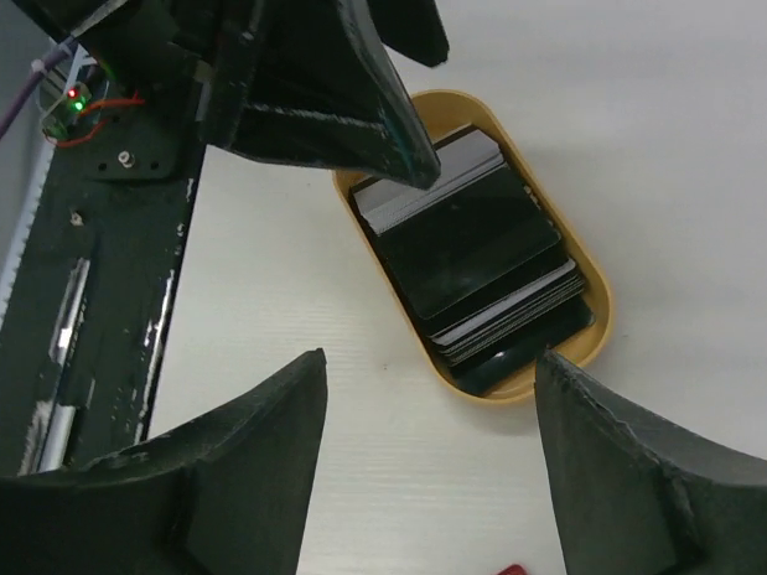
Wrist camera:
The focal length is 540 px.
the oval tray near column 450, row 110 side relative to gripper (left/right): right
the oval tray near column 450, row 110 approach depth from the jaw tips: 0.218 m
